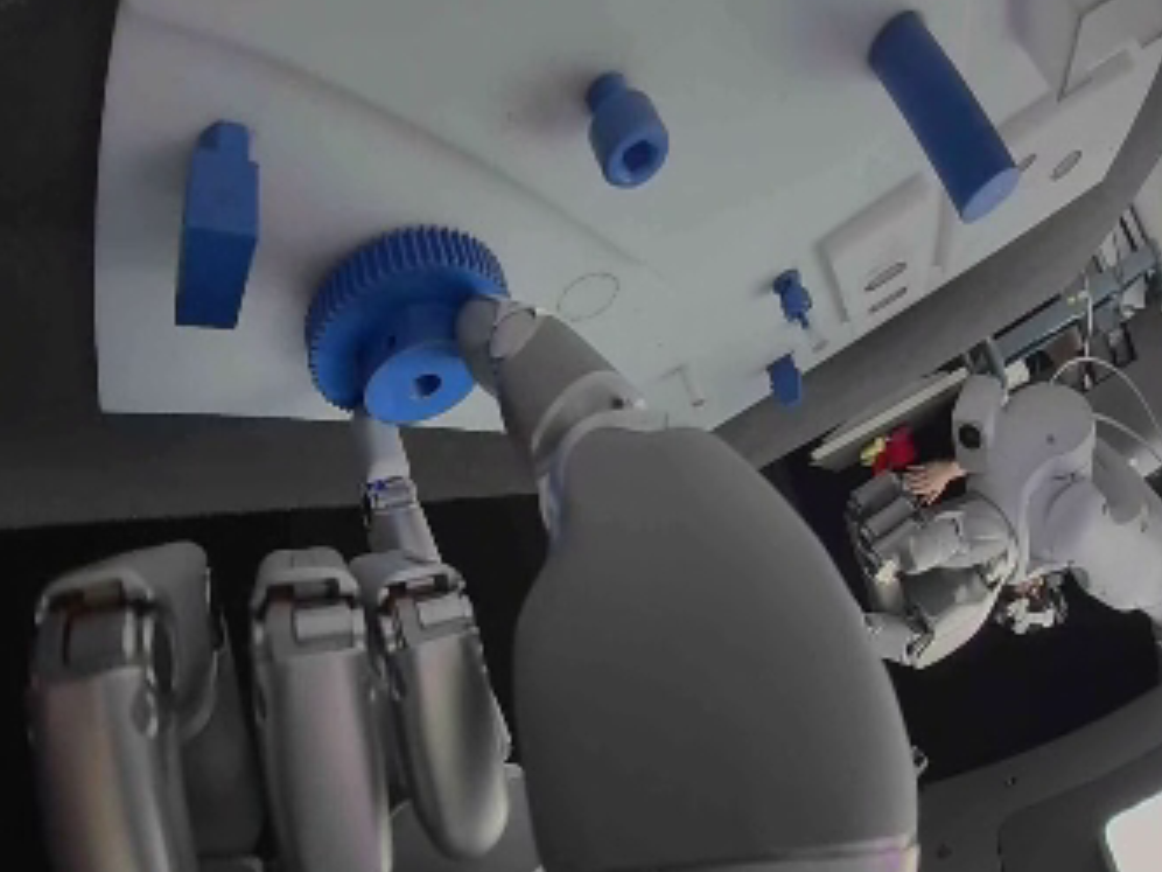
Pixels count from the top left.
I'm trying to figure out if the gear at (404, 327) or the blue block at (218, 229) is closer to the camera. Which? The blue block, it seems.
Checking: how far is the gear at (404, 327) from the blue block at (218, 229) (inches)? Around 2.4 in.
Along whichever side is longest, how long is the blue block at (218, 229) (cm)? I'd guess 3.2 cm.
